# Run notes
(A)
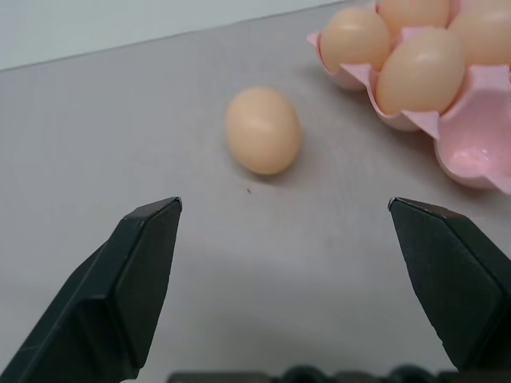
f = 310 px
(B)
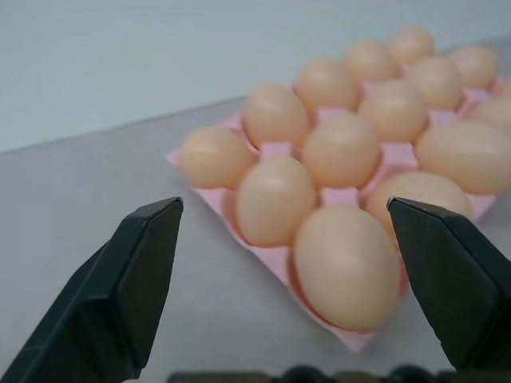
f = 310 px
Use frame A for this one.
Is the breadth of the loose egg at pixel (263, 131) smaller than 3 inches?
yes
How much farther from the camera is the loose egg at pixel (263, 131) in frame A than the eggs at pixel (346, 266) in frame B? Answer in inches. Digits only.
1.4
